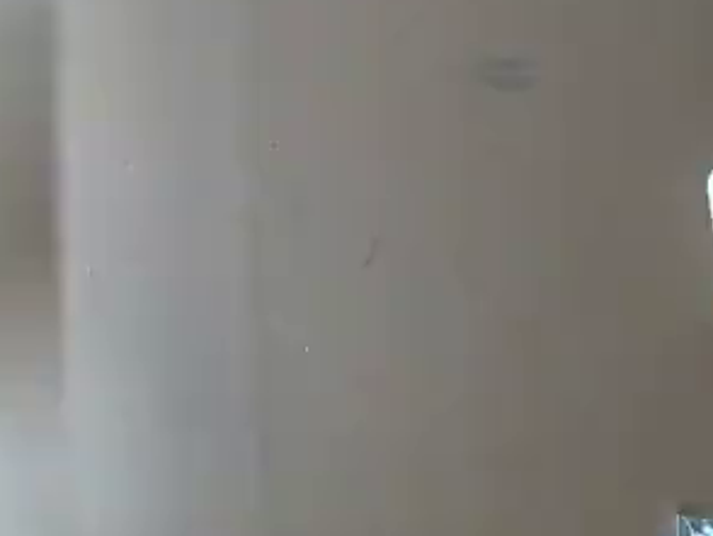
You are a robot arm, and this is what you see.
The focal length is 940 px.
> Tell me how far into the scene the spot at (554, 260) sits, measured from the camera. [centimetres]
63.5 cm, roughly.
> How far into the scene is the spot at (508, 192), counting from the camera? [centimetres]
Looks like 63.6 cm.
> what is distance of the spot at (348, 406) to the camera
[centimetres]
Roughly 65.1 cm.
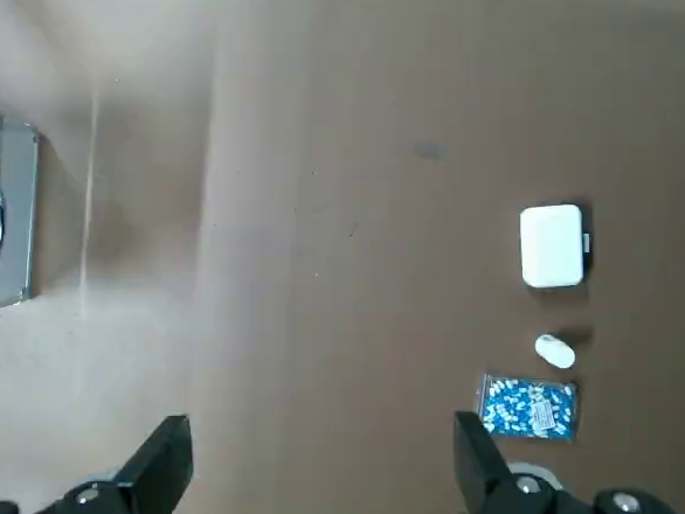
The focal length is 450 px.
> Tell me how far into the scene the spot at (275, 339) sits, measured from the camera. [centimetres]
65.0 cm, roughly.
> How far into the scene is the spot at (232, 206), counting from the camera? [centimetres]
Looks like 63.7 cm.
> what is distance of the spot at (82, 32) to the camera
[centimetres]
Roughly 62.5 cm.
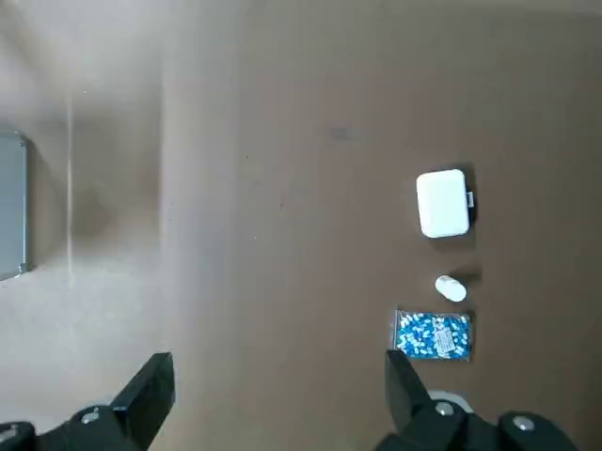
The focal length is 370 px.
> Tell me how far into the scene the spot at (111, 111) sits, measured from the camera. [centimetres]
62.5 cm, roughly.
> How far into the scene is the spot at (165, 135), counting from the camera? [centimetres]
Looks like 62.7 cm.
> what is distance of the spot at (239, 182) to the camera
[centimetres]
Roughly 63.3 cm.
